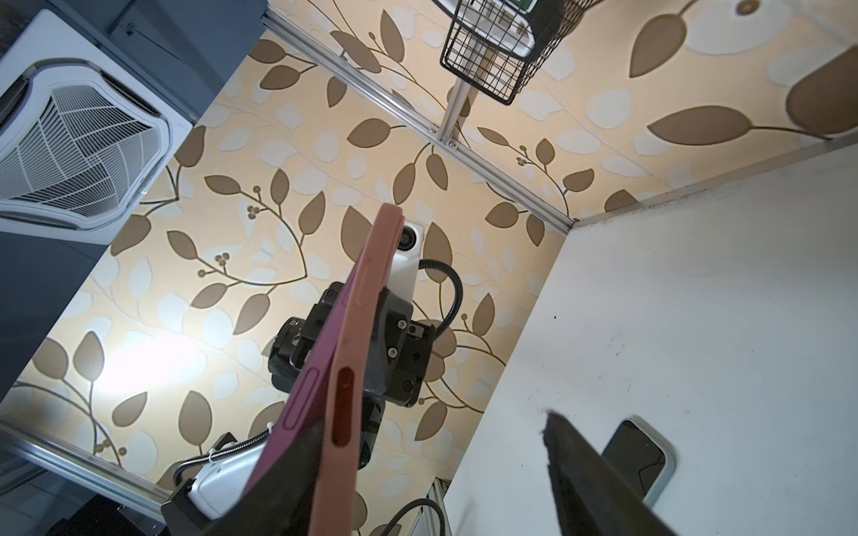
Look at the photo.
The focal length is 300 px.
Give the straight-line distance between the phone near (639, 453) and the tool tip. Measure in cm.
37.1

